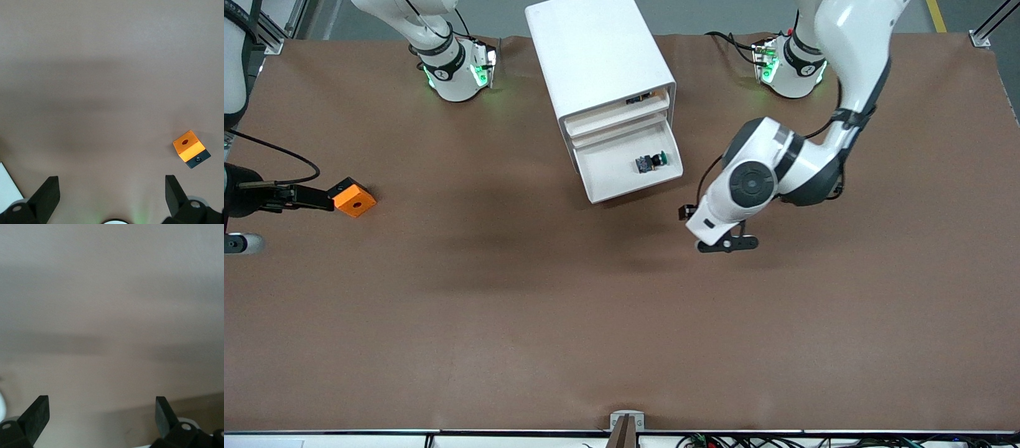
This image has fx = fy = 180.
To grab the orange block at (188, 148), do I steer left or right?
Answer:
right
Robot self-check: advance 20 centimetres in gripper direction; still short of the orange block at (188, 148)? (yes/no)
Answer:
yes
